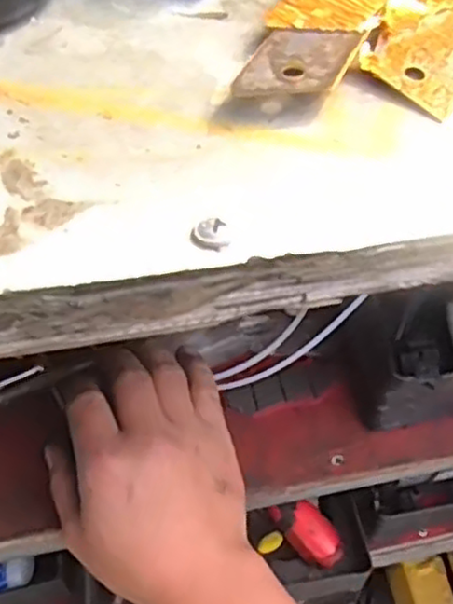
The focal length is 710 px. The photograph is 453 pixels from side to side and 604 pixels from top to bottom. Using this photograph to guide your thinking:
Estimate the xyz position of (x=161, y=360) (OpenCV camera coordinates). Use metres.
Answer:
(-0.037, 0.034, 0.423)

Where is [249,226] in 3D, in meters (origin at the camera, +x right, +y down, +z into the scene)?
(0.005, -0.015, 0.140)

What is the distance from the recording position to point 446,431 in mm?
440

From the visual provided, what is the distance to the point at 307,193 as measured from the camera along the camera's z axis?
0.148 meters

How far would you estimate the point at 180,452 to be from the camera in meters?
0.389

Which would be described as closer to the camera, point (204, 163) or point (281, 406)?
point (204, 163)

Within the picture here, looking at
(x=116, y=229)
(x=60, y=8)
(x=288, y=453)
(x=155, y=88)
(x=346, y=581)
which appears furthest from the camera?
(x=346, y=581)

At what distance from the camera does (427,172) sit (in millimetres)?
151

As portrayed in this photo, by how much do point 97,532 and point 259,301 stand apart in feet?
0.871

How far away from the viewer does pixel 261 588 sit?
36.1 cm

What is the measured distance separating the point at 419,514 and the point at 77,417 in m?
0.288

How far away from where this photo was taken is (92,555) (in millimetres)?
378

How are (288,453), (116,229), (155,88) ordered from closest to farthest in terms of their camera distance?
(116,229), (155,88), (288,453)

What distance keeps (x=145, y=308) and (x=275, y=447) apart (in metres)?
0.315

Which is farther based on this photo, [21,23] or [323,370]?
[323,370]

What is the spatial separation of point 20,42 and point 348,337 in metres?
0.322

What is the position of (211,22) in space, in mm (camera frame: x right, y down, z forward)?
(-4, -75, 190)

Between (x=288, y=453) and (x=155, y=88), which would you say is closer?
(x=155, y=88)

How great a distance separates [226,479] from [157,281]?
0.923 feet

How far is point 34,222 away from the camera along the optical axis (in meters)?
0.144

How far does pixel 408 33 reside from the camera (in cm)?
17.6

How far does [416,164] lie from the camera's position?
15.3 cm

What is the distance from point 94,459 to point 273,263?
26.8cm
